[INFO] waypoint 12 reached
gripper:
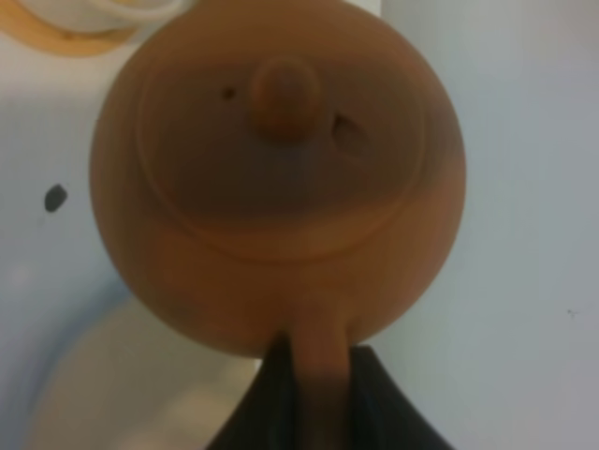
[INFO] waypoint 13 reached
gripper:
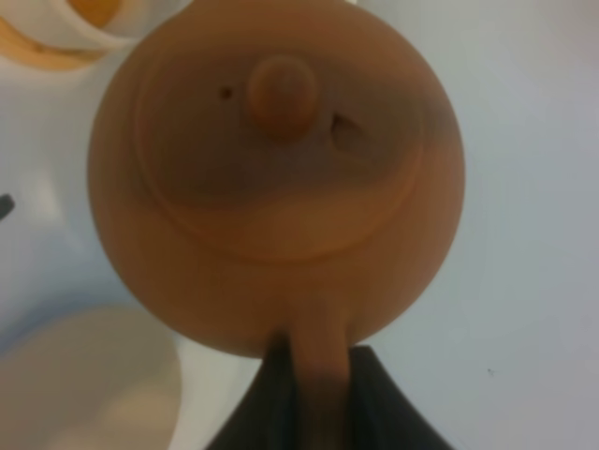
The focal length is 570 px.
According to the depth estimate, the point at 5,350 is 0.20 meters from the camera.
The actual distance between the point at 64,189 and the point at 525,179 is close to 0.26 meters.
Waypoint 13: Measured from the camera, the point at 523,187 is 0.35 meters away.
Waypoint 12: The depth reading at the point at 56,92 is 0.20 meters.
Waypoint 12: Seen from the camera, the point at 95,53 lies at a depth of 0.21 meters.
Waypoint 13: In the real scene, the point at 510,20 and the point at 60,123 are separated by 0.27 meters, point to point.
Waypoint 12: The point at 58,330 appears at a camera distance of 0.21 meters.
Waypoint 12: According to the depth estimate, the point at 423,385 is 0.36 meters from the camera.
